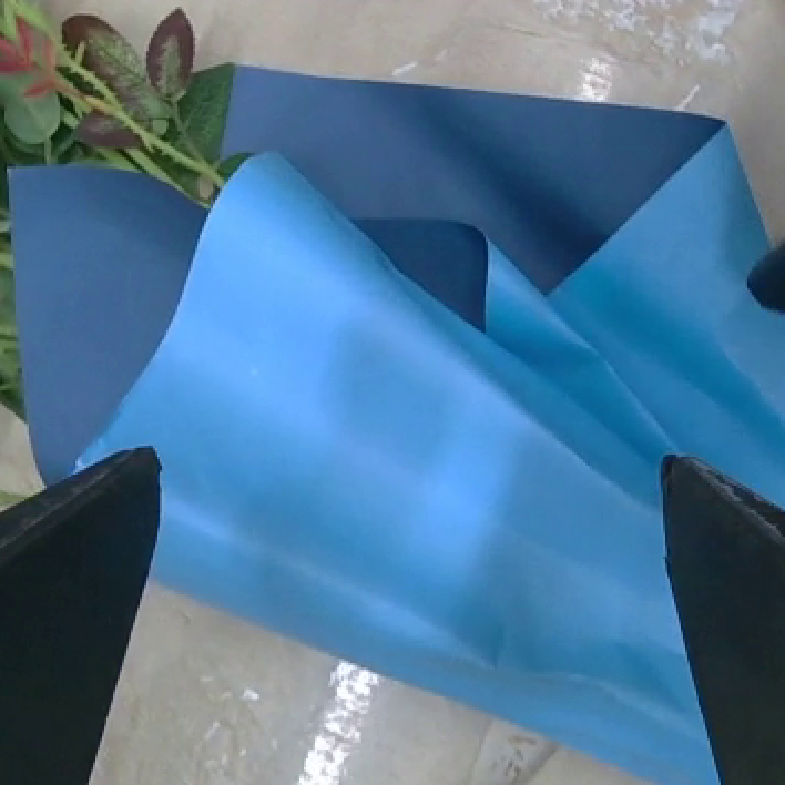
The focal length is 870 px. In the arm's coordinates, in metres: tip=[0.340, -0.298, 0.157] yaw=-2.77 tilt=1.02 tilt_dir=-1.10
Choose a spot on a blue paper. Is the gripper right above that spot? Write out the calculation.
Blue paper: at (409, 444)
Spot straight below the gripper: (459, 474)
Offset right in the picture ≈ -0.012 m
Offset up in the picture ≈ 0.008 m
Picture right, in the arm's axes = (cos(yaw), sin(yaw)) = (cos(-2.77), sin(-2.77)) = (-0.932, -0.363)
Picture up, in the arm's axes = (-sin(yaw), cos(yaw)) = (0.363, -0.932)
Move = offset right × picture right + offset up × picture up = -0.012 × (-0.932, -0.363) + 0.008 × (0.363, -0.932) = (0.014, -0.003) m
Goal = tip + move = (0.340, -0.298) + (0.014, -0.003) = (0.354, -0.301) m
Distance to move = √(0.014² + (-0.003)²) = 0.014 m
Lined up (within 0.02 m)? 0.014 < 0.02, so yes
